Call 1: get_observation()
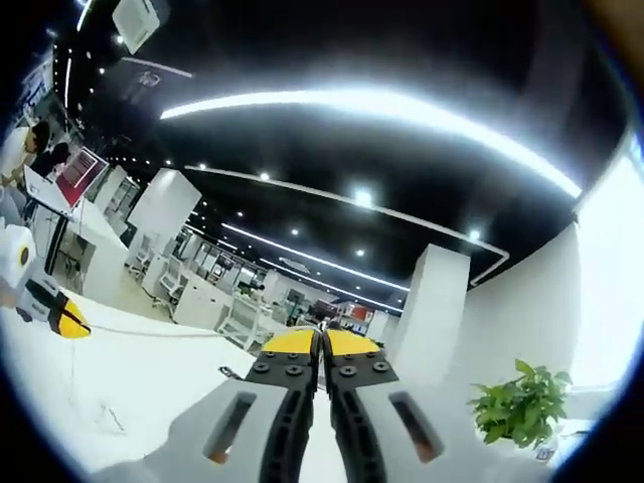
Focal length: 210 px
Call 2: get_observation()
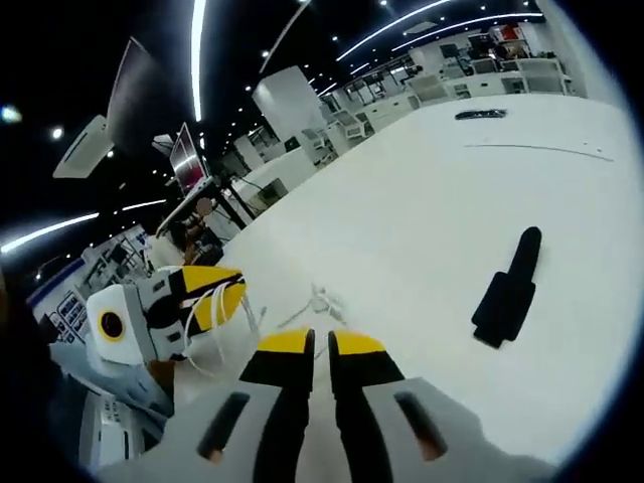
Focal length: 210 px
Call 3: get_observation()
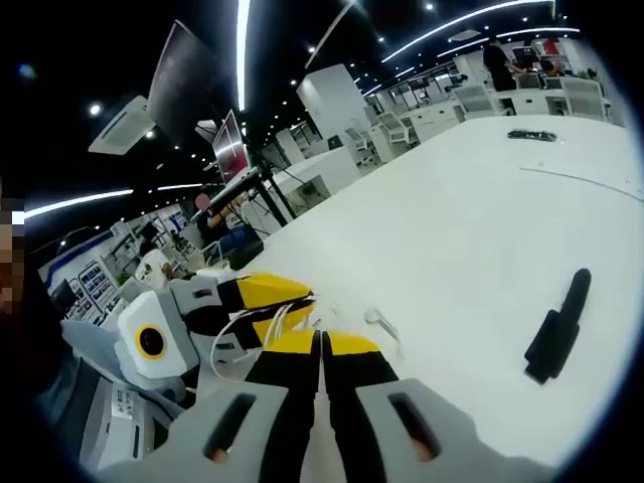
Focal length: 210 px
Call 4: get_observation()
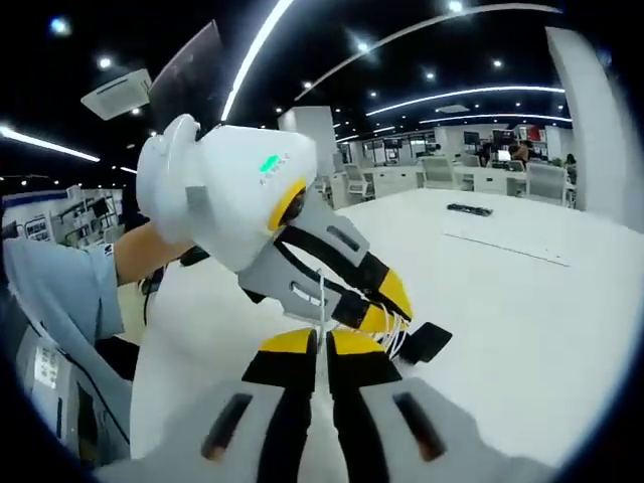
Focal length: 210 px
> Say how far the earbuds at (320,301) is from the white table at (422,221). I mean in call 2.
My estimate is 0.13 m.
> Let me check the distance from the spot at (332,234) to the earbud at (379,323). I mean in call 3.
Best guess: 0.22 m.
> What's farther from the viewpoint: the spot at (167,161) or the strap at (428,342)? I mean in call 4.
The strap at (428,342), I'd say.
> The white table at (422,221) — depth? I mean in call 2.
Somewhere near 0.20 m.
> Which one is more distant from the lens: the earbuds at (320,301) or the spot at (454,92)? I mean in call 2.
the spot at (454,92)
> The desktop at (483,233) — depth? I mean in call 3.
Approximately 0.18 m.
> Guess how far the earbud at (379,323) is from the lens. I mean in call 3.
About 0.17 m.
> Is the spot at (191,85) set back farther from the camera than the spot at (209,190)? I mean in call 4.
Yes.
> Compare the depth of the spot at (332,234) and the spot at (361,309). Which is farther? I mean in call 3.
Farther: the spot at (332,234)
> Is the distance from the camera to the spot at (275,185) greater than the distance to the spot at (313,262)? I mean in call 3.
Yes.
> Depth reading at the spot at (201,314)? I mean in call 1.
I'd say 2.34 m.
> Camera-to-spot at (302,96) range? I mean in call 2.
Its depth is about 3.98 m.
